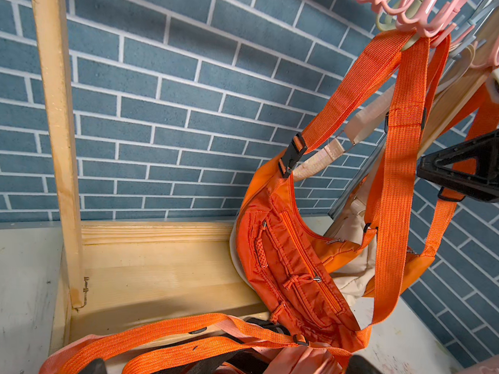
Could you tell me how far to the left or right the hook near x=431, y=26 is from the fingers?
227 millimeters to the right
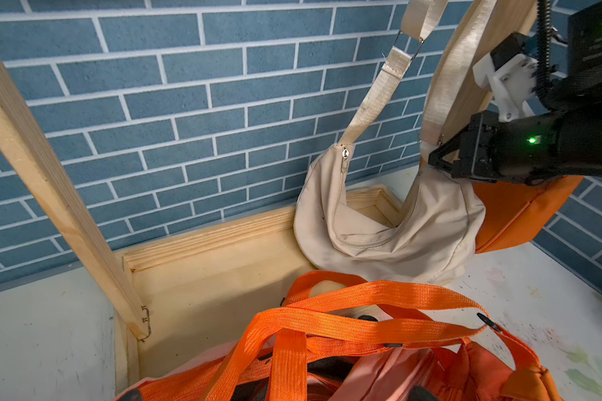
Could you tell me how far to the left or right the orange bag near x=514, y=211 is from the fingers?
309 millimeters to the right
